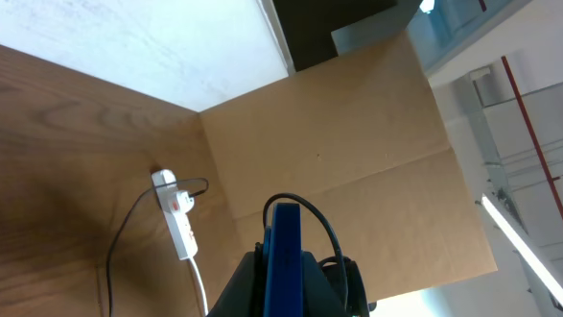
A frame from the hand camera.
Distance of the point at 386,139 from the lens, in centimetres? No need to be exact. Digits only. 102
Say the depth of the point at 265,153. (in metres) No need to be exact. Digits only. 1.09
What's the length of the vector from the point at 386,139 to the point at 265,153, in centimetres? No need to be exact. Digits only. 41
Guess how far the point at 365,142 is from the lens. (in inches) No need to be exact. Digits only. 41
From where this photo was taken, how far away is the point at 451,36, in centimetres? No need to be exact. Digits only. 320
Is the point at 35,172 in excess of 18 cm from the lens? yes
